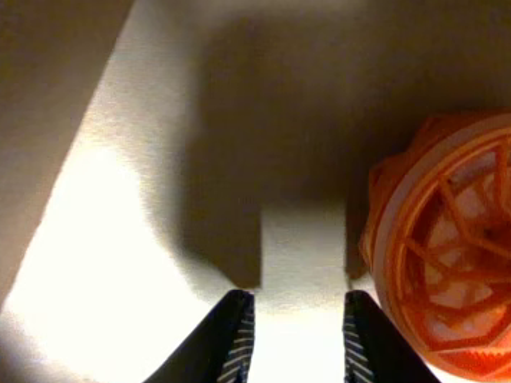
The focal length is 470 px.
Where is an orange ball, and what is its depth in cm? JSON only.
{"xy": [508, 244], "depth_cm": 8.3}
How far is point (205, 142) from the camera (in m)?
0.095
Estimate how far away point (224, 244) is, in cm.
10.0
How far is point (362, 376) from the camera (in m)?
0.076
